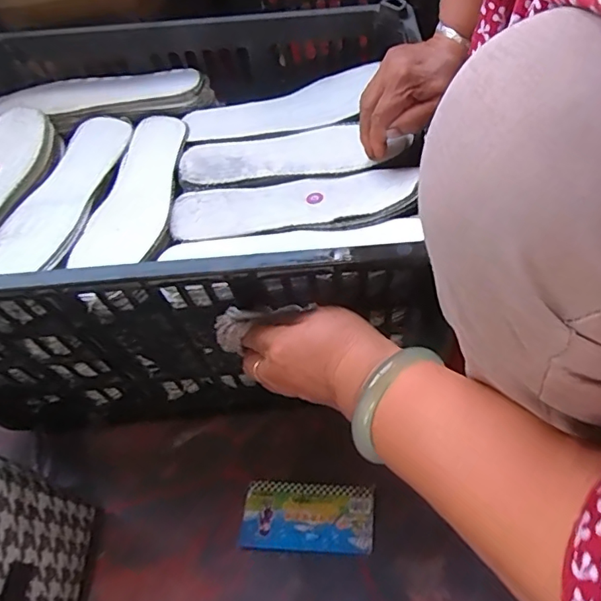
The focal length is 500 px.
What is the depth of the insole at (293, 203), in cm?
44.8
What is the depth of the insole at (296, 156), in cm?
49.8
